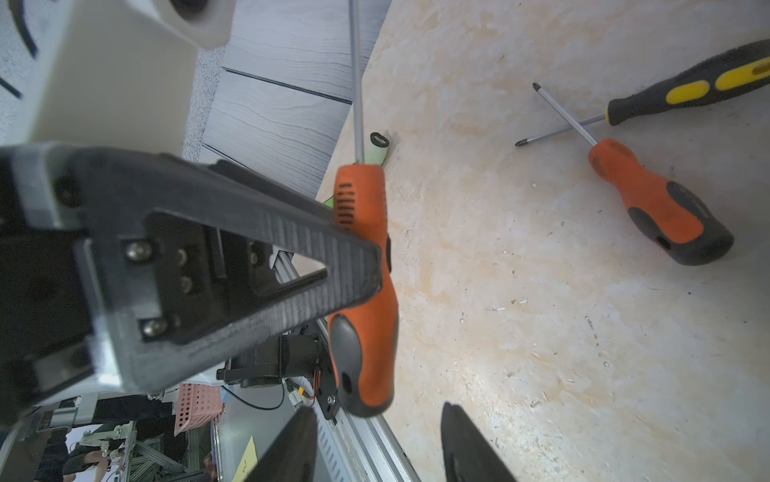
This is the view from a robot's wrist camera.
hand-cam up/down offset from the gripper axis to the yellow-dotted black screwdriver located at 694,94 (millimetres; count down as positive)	-97
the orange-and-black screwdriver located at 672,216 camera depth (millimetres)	164
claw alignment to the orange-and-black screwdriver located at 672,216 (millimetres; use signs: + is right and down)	177, -34
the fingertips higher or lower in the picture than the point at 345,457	higher
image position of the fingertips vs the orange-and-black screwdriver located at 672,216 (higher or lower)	lower
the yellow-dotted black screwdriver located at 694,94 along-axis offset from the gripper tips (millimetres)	139
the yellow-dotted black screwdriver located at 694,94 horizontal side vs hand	right
